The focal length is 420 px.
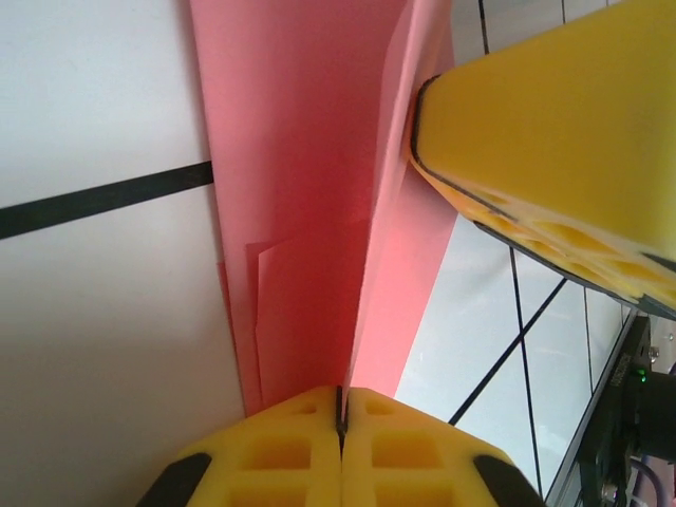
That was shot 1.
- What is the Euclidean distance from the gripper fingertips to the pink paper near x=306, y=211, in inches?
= 1.8
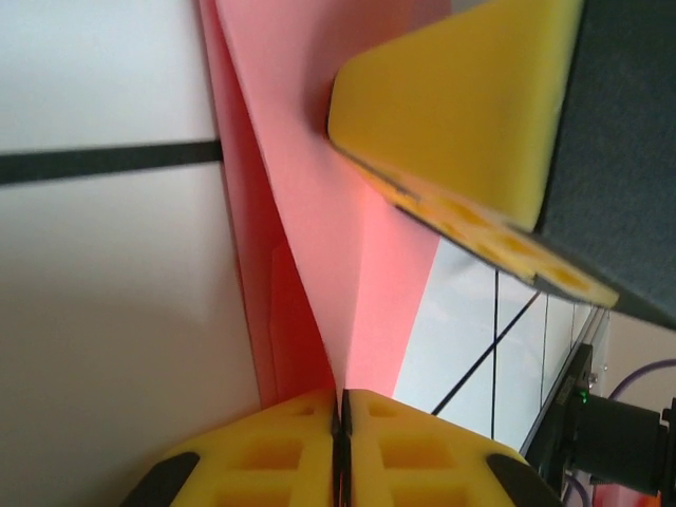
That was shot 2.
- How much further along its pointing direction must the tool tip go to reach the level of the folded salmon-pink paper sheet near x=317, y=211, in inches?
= 0.6
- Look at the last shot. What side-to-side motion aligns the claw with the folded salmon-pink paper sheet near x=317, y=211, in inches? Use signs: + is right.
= -0.2
